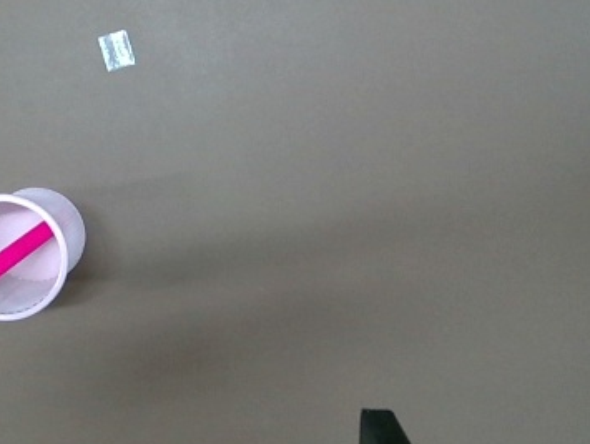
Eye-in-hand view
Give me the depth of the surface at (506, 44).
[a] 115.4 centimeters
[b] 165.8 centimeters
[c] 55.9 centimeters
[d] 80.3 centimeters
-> c
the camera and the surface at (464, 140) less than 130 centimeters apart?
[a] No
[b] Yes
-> b
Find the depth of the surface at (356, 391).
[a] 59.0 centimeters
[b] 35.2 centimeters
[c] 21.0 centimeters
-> a
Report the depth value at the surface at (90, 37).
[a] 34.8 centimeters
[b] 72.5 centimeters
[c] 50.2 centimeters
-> c
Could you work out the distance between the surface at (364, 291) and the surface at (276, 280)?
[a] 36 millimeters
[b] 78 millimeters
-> b
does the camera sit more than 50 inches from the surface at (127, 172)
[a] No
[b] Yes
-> a
